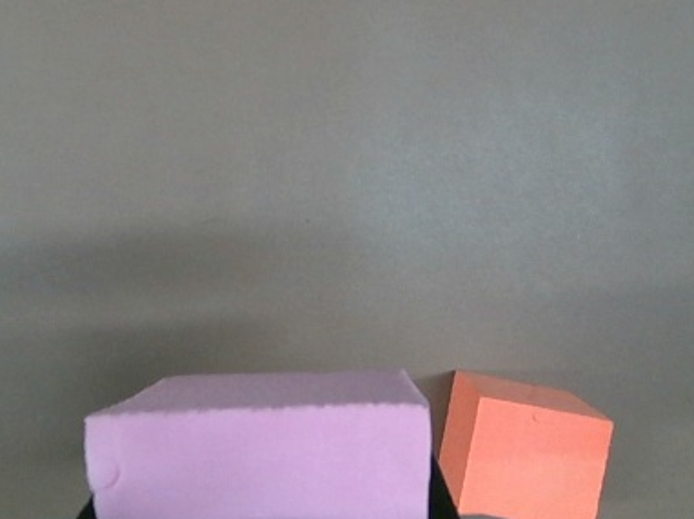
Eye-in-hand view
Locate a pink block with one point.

(257, 476)

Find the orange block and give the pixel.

(525, 463)

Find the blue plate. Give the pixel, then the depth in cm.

This photo doesn't show any blue plate.

